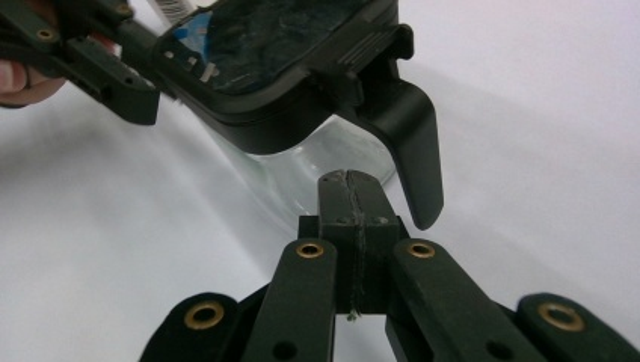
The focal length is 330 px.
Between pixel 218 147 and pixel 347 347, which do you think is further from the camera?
pixel 218 147

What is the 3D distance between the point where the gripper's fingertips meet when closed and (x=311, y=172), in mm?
69

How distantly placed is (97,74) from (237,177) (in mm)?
83

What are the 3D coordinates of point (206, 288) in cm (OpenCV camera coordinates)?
(-5.4, 5.2, 15.7)

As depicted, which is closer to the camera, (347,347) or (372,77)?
(372,77)

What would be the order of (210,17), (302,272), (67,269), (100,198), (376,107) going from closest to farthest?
(302,272), (376,107), (210,17), (67,269), (100,198)

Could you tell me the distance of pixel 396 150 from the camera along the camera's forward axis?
91mm

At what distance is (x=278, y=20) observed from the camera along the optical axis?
10.7cm

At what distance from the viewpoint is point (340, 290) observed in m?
0.078

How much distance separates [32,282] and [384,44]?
228 millimetres

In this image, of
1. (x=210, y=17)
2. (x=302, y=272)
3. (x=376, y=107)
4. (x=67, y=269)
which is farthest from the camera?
(x=67, y=269)

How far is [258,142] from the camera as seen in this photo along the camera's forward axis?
0.098 metres

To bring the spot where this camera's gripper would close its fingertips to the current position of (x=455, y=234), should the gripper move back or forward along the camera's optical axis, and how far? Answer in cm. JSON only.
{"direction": "forward", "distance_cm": 2.9}

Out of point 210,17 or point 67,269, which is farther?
point 67,269

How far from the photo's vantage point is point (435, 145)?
102 millimetres

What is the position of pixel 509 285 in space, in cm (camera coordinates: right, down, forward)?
(7.3, 4.0, 12.5)

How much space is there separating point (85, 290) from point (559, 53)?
0.291 meters

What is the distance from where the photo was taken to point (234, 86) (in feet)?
0.315

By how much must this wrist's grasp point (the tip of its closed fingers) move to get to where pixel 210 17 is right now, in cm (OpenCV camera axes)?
(-4.8, -6.5, 0.5)

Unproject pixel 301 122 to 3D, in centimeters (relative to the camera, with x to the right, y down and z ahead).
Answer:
(-0.5, -1.7, 9.6)

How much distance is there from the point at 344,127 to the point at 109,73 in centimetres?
11.7

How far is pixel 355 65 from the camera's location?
8.2 cm

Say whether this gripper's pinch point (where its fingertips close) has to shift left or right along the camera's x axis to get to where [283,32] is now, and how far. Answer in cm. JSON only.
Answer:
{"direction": "left", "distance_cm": 2.0}

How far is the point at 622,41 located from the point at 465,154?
0.368ft

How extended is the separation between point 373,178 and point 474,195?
2.89 inches

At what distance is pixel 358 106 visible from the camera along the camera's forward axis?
0.089 metres

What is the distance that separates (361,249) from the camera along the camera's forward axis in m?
0.076
